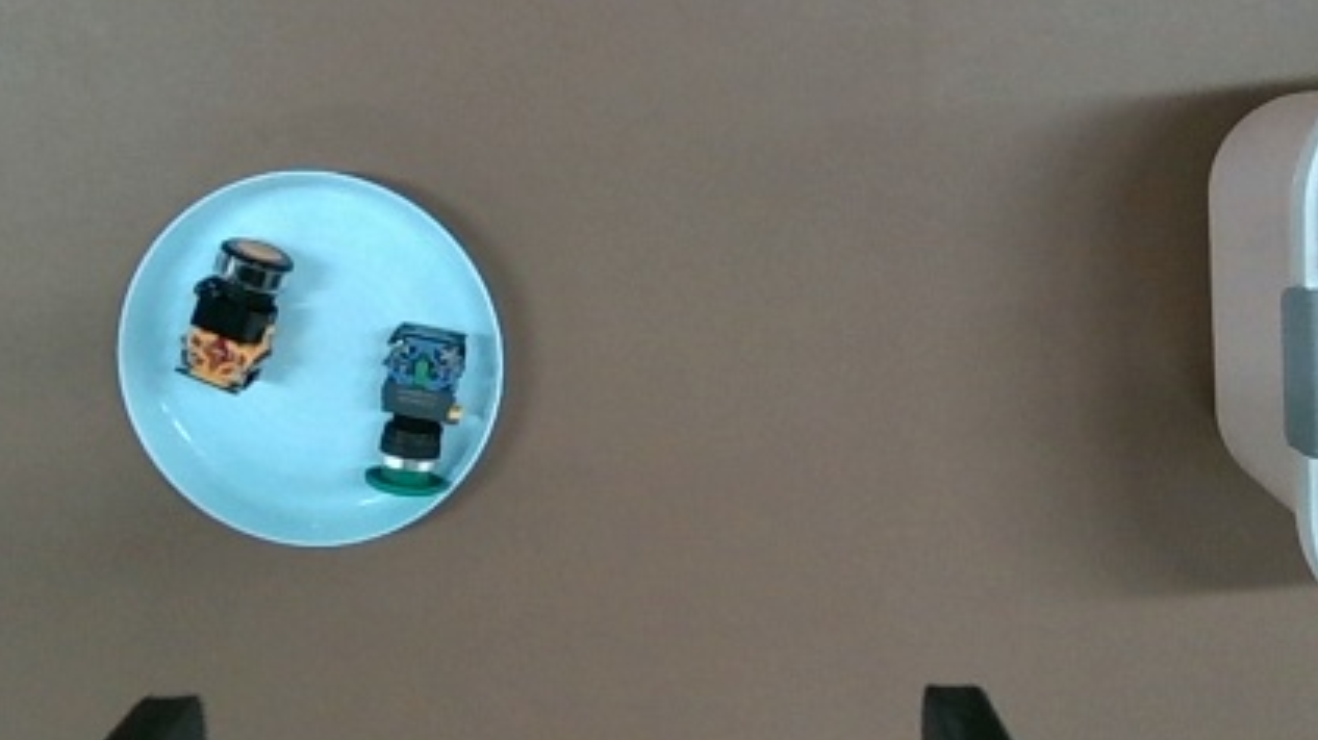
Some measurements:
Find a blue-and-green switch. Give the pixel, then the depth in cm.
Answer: (413, 401), 56.9 centimeters
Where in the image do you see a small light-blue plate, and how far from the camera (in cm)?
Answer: (313, 488), 60.4 centimeters
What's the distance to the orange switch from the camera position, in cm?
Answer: The orange switch sits about 56.3 centimeters away.
